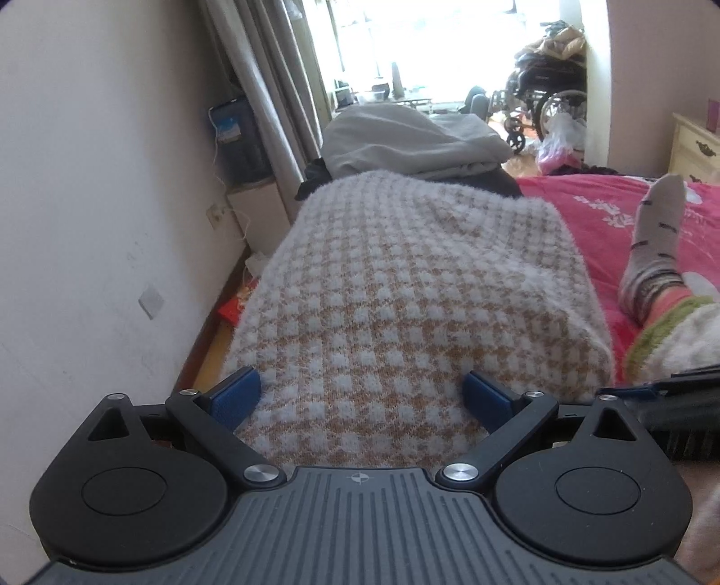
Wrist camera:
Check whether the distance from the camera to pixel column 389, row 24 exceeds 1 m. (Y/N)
Y

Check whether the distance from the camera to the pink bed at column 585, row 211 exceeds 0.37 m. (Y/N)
Y

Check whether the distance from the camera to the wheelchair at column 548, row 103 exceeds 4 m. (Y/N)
N

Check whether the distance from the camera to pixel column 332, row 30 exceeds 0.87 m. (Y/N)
Y

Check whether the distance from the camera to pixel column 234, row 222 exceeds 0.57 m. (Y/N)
Y

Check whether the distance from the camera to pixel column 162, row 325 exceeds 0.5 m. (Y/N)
Y

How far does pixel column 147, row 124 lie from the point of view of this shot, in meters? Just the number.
0.81

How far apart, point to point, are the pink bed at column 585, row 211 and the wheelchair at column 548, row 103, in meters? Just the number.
1.57

